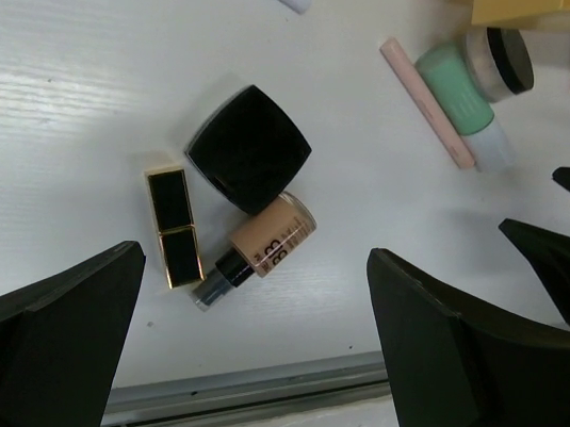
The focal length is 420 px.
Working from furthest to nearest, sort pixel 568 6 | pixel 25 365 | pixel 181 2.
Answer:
pixel 181 2, pixel 568 6, pixel 25 365

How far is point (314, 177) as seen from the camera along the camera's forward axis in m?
0.313

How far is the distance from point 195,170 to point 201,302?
0.285 ft

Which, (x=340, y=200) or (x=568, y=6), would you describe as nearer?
(x=568, y=6)

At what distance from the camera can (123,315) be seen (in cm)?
13.2

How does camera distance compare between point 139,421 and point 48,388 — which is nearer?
point 48,388

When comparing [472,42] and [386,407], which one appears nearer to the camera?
[472,42]

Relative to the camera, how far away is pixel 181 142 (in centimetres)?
26.9

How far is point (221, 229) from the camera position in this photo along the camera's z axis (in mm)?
291

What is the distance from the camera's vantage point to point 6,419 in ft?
0.243

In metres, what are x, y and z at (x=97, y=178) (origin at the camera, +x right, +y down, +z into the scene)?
(-0.116, -0.022, 0.253)

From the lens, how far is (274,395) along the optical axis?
34.3 centimetres

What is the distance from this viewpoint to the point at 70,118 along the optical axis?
24.1 cm

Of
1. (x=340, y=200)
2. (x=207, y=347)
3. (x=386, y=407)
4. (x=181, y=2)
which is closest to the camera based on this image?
(x=181, y=2)

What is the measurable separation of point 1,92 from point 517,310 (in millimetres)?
480

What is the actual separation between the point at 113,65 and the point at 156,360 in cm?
19.8

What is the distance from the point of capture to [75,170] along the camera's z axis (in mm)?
247

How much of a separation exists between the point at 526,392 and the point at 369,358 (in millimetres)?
331

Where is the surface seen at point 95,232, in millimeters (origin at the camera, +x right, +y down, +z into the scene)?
(-119, 12, 258)

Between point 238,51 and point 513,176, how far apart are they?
0.929ft

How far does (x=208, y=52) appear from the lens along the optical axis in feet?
0.871

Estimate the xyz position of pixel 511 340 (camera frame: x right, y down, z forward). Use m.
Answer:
(0.035, 0.020, 0.066)
